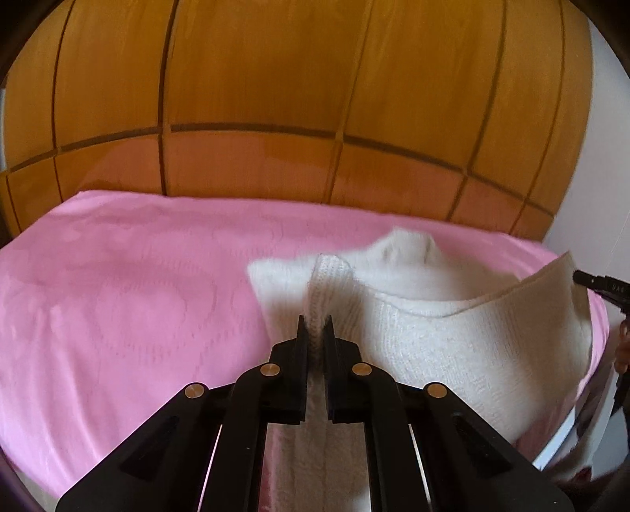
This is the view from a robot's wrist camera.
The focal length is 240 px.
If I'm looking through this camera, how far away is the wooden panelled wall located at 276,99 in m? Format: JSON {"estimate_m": 0.385}
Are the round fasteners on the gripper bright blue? No, they're gold or brass-coloured.
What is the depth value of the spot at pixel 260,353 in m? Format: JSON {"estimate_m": 0.211}
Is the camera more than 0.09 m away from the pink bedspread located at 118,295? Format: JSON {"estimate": true}
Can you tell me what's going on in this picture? Black robot grippers are handling a cream knitted garment or cloth in front of a pink-covered surface, with brown wood-look panels behind it.
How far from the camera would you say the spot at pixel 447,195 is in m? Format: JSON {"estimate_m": 0.563}
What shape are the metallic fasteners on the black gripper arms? Round, like small discs.
